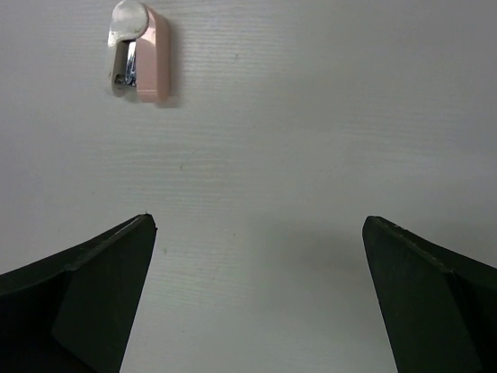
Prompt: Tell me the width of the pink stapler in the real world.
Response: 40 millimetres

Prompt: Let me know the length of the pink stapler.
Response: 60 millimetres

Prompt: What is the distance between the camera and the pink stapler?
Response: 232 millimetres

